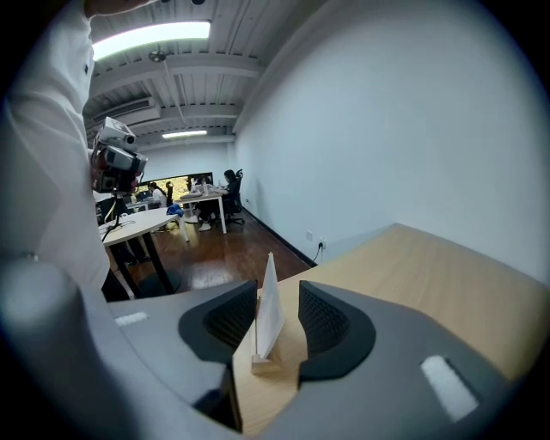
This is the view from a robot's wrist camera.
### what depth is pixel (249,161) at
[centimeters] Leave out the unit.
292.4

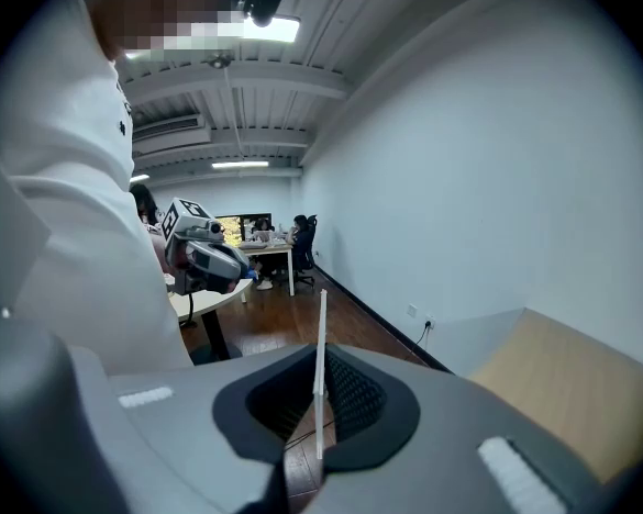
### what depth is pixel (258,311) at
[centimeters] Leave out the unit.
207.5

